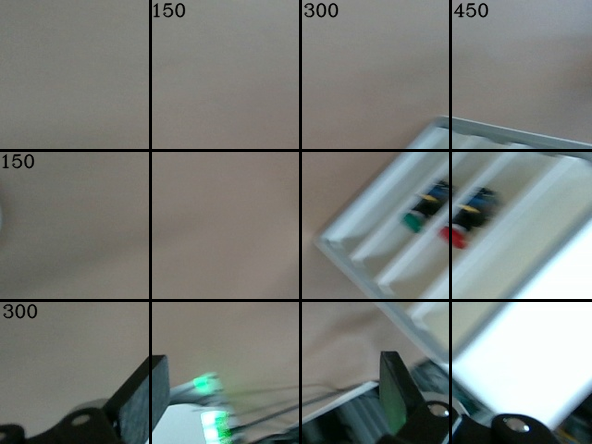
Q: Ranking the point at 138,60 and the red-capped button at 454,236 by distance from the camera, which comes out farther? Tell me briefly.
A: Farther: the red-capped button at 454,236
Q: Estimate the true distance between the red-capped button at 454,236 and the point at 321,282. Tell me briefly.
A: Looks like 0.257 metres.
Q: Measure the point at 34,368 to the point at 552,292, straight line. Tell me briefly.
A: 0.650 metres or so.
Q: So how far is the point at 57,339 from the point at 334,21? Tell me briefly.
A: 0.554 metres
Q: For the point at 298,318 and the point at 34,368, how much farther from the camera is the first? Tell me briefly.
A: About 0.159 metres.
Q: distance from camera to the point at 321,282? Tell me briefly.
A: 0.630 metres.
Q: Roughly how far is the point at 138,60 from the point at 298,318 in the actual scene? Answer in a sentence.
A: It's about 0.468 metres.
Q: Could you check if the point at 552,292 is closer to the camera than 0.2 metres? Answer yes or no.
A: no
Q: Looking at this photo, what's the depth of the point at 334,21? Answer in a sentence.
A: It's about 0.444 metres away.
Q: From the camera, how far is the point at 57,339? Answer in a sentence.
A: I'd estimate 0.483 metres.
